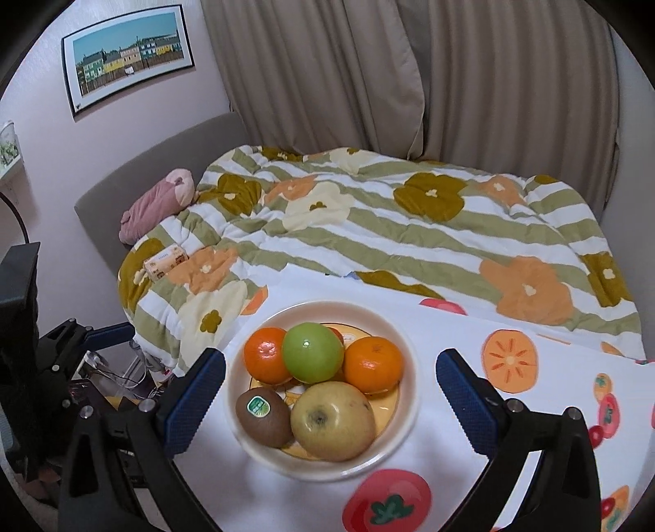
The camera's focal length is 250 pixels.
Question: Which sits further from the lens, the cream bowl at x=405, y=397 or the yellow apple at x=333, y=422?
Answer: cream bowl

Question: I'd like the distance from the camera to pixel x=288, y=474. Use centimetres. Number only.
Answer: 16.2

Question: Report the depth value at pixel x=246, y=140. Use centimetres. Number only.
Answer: 132.3

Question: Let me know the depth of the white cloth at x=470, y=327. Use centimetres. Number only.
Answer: 26.8

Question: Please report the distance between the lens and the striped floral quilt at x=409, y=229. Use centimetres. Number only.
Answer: 70.1

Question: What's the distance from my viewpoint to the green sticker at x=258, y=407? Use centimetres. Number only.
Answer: 20.1

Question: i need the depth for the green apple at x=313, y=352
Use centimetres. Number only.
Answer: 20.1

